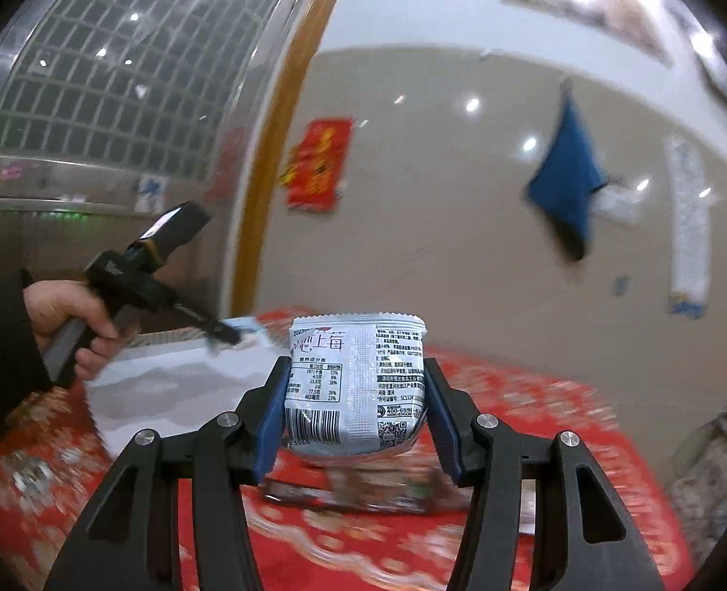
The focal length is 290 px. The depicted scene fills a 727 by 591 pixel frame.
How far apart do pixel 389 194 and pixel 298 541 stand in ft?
2.431

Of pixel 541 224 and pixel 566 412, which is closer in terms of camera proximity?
pixel 566 412

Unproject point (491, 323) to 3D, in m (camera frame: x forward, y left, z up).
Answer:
(0.664, -0.311, -0.069)

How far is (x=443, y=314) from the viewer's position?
705 mm

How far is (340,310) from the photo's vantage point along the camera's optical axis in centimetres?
80.0

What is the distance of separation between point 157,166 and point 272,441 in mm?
691

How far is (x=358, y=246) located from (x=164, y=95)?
2.121 ft

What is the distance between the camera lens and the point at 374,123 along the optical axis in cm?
73.4

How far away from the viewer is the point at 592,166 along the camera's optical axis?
0.516m

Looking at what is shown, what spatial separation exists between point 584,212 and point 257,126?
91.0 centimetres

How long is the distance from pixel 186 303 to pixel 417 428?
20.9 cm

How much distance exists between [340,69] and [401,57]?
209mm

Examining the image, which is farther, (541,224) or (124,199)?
(541,224)

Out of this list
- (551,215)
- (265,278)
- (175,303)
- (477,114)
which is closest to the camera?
(175,303)

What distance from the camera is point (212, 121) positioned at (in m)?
0.594

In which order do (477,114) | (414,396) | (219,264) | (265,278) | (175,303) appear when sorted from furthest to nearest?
1. (265,278)
2. (219,264)
3. (477,114)
4. (175,303)
5. (414,396)

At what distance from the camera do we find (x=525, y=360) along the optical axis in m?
0.634

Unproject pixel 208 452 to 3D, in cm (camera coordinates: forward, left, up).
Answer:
(6.0, 4.0, -4.1)

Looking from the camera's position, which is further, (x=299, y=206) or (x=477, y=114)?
(x=299, y=206)

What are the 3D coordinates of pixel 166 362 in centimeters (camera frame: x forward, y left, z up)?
(33.3, 27.3, -9.4)

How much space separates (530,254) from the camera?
621mm

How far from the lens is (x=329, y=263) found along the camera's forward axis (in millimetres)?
804

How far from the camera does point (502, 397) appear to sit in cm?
47.0
